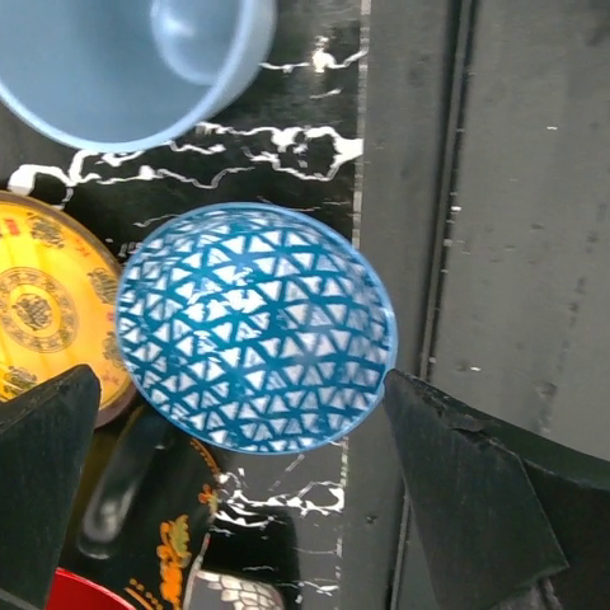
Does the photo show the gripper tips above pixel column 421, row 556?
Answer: yes
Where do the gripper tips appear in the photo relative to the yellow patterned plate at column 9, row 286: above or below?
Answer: below
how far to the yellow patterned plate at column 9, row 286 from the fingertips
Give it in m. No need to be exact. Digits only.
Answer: 0.19
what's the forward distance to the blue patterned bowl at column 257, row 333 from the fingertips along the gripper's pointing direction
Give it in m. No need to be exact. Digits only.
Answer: 0.07
